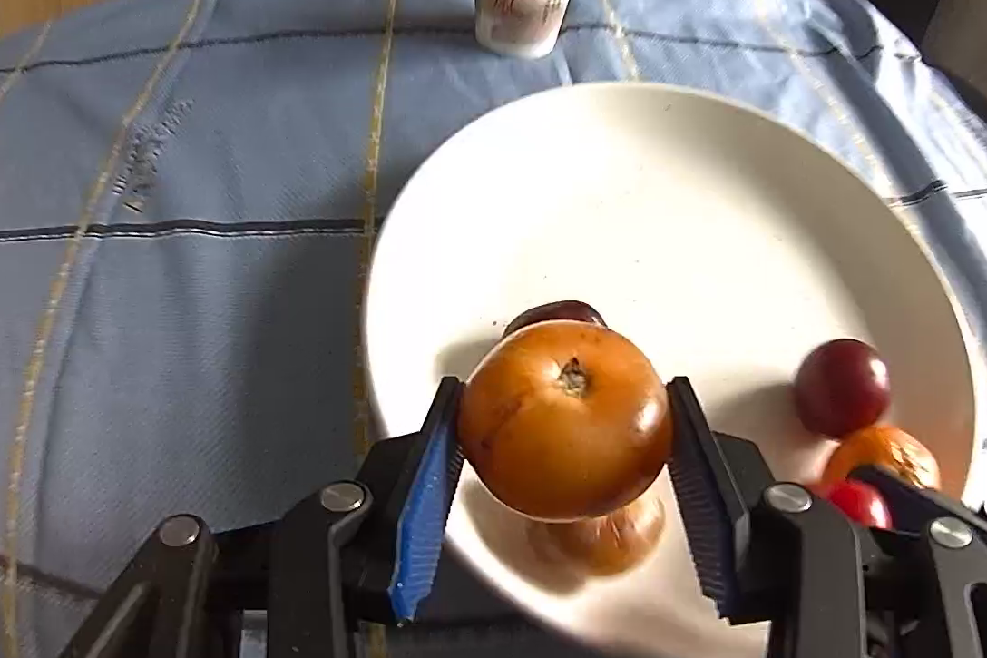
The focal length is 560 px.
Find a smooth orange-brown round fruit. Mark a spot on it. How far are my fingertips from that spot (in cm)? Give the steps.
Where the fingertips would meet: pixel (562, 401), depth: about 13.1 cm
Smooth orange-brown round fruit: pixel (563, 425), depth: about 10.1 cm
Ahead = object depth - fingertip depth = 10.1 - 13.1 = -3.0 cm
Right of the fingertips: about 0.0 cm
Down from the fingertips: about -0.3 cm
Total distance = sqrt(ahead^2 + right^2 + down^2) = sqrt((-3.0)^2 + 0.0^2 + (-0.3)^2) = 3.0 cm
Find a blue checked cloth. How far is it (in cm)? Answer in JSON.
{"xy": [105, 327], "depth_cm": 17.7}
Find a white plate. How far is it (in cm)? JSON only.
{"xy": [719, 240], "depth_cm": 25.8}
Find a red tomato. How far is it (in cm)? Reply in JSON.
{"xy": [855, 498], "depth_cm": 12.9}
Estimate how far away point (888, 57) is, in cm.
42.2
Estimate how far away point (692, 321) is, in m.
0.227
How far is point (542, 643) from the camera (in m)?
0.147
